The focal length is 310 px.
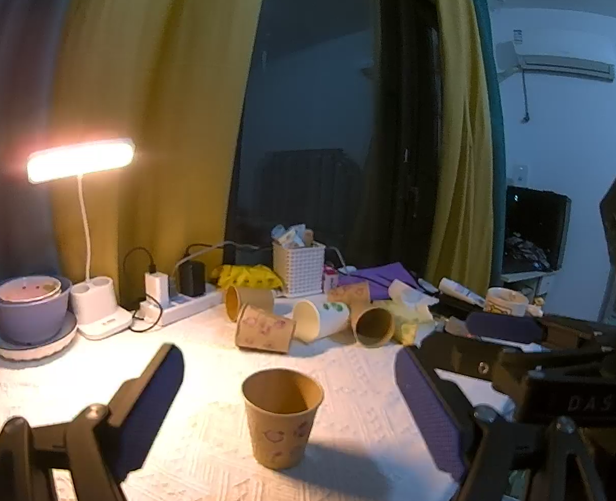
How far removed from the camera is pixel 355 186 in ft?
4.028

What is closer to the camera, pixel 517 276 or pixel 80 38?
pixel 80 38

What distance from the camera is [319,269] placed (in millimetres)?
725

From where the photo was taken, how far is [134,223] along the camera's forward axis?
21.25 inches

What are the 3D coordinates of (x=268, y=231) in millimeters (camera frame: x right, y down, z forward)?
(-113, -55, 891)

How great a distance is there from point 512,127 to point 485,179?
1.137 m

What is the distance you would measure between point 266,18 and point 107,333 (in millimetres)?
979

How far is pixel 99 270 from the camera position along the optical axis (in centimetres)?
47.9

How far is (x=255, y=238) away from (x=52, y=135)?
1.897 ft

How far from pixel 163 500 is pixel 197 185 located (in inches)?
20.90

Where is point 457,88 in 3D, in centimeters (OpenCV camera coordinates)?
(61.3, -66.0, 104.1)

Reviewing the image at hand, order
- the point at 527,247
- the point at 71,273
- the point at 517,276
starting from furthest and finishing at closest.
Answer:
1. the point at 527,247
2. the point at 517,276
3. the point at 71,273

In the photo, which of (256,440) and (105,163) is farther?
(105,163)

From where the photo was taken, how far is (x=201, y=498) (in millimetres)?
194

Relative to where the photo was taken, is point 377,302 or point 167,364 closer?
point 167,364

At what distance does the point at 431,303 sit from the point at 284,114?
28.10 inches

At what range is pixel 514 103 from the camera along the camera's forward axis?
1723 mm

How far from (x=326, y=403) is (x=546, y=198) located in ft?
6.227

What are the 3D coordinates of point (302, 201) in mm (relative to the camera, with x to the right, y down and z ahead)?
(-17, -157, 1000)

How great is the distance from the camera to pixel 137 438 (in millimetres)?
69

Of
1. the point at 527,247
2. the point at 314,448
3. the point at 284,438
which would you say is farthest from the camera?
the point at 527,247

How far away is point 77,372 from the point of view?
0.317 m

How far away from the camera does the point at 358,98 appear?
3.867 feet
